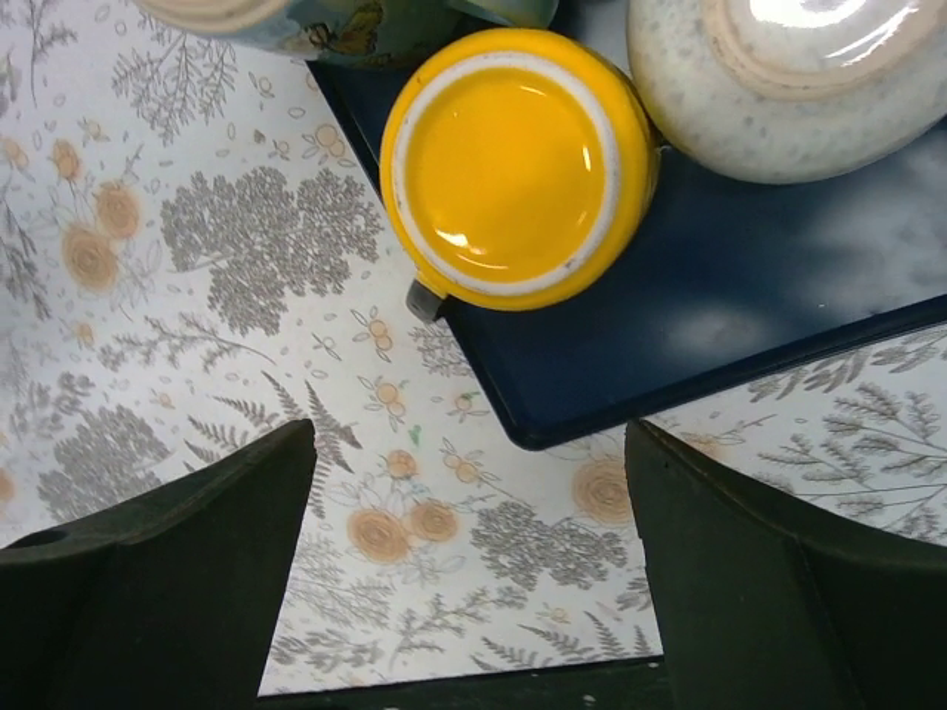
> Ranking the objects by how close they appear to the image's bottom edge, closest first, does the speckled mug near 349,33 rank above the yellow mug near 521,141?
no
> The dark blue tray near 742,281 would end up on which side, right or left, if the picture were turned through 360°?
right
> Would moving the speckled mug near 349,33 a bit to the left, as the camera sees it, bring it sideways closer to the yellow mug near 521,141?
no
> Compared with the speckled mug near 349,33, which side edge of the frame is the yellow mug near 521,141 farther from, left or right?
left
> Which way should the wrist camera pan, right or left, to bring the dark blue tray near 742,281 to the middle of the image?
right
